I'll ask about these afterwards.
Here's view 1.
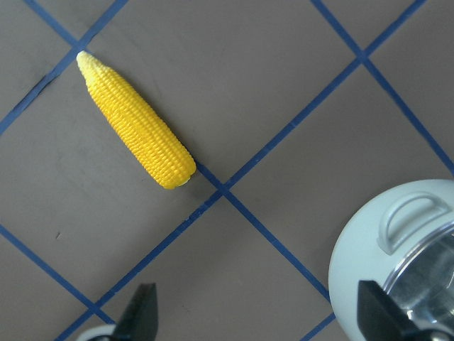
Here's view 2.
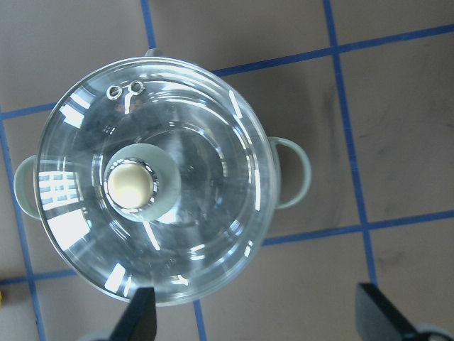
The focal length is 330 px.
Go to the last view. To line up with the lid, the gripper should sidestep left.
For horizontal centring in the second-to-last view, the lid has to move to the left.
